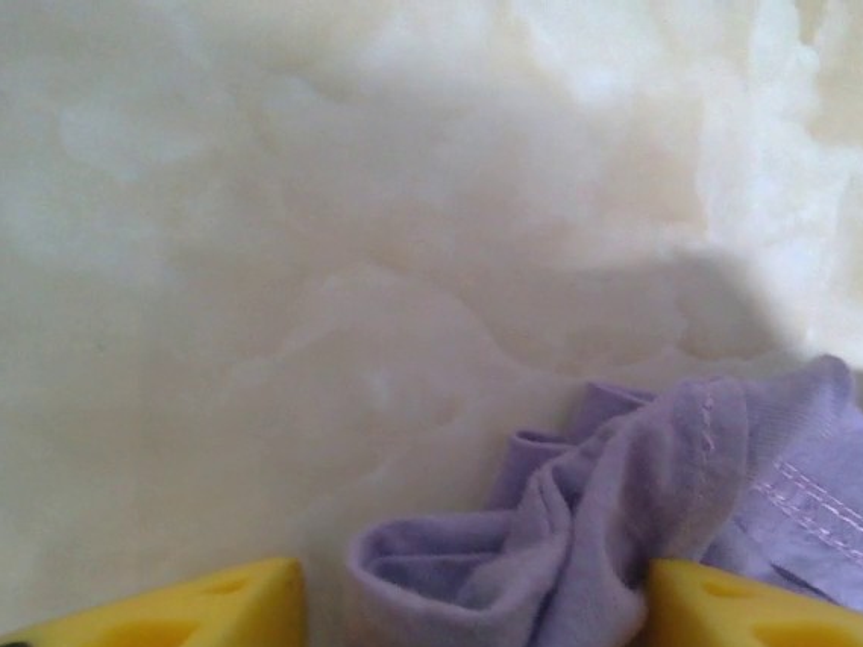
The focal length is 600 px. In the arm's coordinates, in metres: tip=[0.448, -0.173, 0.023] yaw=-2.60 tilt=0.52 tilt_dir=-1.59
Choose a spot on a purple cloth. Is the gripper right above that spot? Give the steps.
Purple cloth: at (484, 617)
Where the gripper would land: (474, 586)
Error right in the picture ≈ -0.004 m
Error up in the picture ≈ 0.003 m
Picture right, in the arm's axes = (cos(yaw), sin(yaw)) = (cos(-2.60), sin(-2.60)) = (-0.857, -0.516)
Picture up, in the arm's axes = (-sin(yaw), cos(yaw)) = (0.516, -0.857)
Move = error right × picture right + error up × picture up = -0.004 × (-0.857, -0.516) + 0.003 × (0.516, -0.857) = (0.005, -0.001) m
New position = tip + move = (0.448, -0.173) + (0.005, -0.001) = (0.453, -0.174) m
Length of the move = √(0.005² + (-0.001)²) = 0.005 m
Lined up (within 0.02 m)? 0.005 < 0.02, so yes
